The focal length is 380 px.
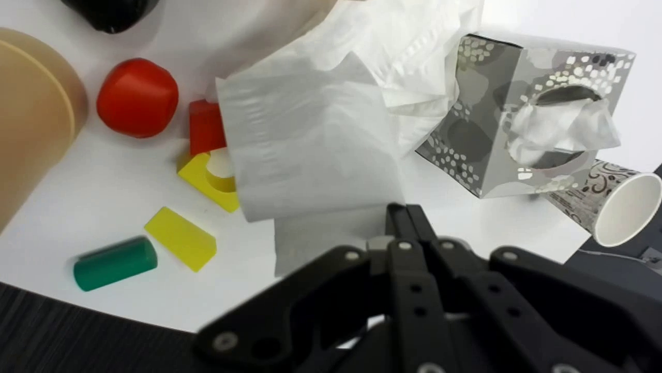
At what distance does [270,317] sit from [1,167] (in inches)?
6.21

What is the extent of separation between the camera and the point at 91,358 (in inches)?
50.15

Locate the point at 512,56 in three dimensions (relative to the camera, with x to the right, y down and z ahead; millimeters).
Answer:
(119, -87, 252)

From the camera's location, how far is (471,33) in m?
0.303

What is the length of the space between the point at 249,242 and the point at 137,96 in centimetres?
18.3

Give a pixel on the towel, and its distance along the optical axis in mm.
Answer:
[311,145], 169 mm

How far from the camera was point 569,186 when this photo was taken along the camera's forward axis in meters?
0.320

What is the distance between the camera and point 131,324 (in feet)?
4.156

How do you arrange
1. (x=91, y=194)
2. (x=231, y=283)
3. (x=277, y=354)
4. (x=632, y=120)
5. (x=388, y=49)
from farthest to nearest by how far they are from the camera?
(x=632, y=120)
(x=231, y=283)
(x=91, y=194)
(x=388, y=49)
(x=277, y=354)

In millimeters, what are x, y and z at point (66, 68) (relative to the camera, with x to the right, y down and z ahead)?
(-185, -82, 263)

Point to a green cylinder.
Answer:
[115, 262]

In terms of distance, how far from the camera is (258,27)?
306 mm

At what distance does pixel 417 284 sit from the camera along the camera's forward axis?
0.099m

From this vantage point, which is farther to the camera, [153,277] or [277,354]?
[153,277]

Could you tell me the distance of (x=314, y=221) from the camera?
0.174m

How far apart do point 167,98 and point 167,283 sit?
0.655 feet

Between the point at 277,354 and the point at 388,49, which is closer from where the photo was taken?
the point at 277,354

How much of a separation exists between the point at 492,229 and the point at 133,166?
430 millimetres

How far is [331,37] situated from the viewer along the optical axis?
27.1 centimetres
